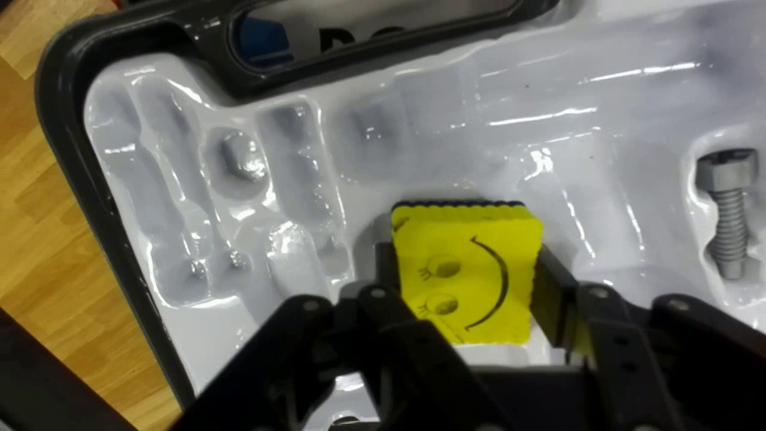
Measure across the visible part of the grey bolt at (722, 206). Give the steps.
Real size ≈ 4.6 cm
Edge pixels: (716, 266), (729, 150)
Size in pixels = √((729 - 716)² + (266 - 150)²) = 117 px
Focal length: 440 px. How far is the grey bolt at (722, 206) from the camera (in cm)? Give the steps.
Distance from the camera = focal length × real size / size in pixels = 440 × 4.6 / 117 = 17.3 cm
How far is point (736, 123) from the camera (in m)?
0.155
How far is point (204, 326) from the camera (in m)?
0.194
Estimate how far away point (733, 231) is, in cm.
16.5
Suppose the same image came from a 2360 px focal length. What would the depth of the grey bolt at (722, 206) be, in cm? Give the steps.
Distance from the camera = focal length × real size / size in pixels = 2360 × 4.6 / 117 = 92.8 cm
